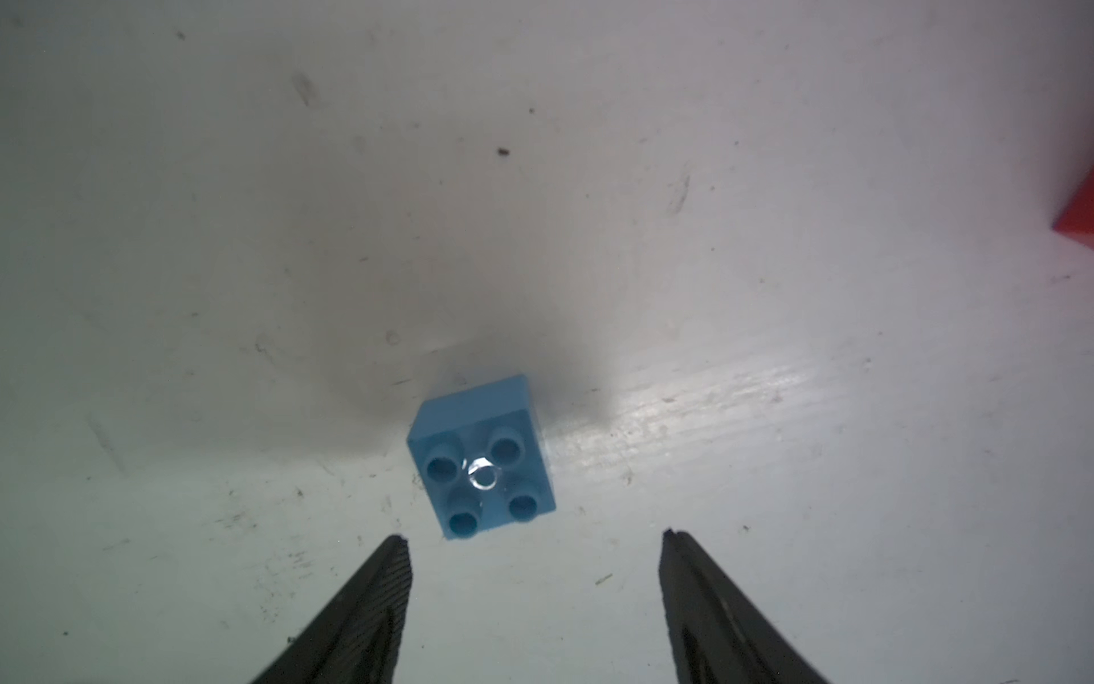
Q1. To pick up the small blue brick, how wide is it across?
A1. 3 centimeters or so.

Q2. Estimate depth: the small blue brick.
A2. Its depth is about 10 centimeters.

